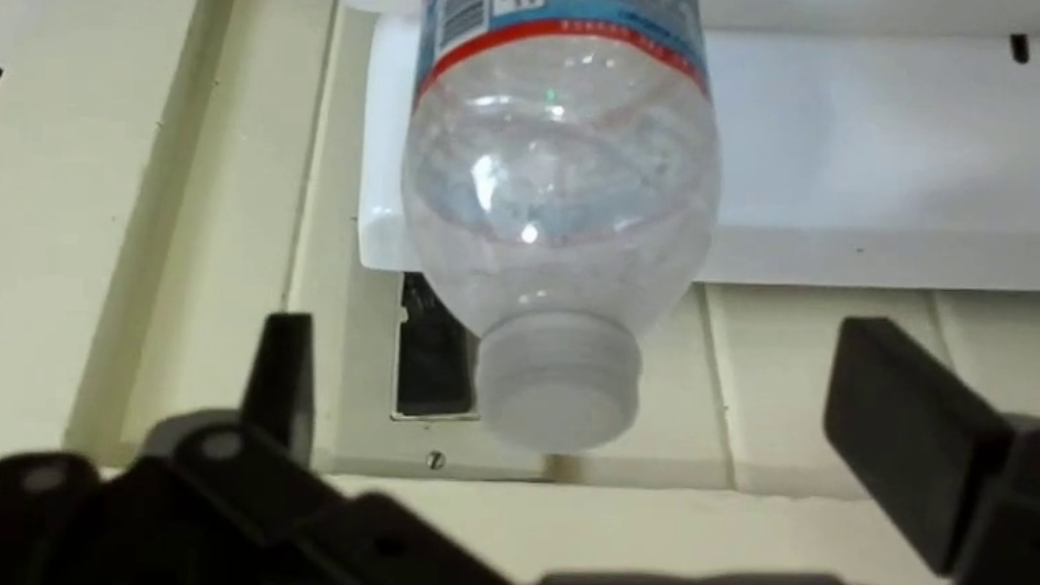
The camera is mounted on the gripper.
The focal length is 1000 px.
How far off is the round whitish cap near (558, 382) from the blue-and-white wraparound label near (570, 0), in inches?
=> 2.8
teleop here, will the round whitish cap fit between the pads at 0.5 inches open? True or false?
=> false
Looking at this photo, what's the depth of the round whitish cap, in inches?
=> 6.7
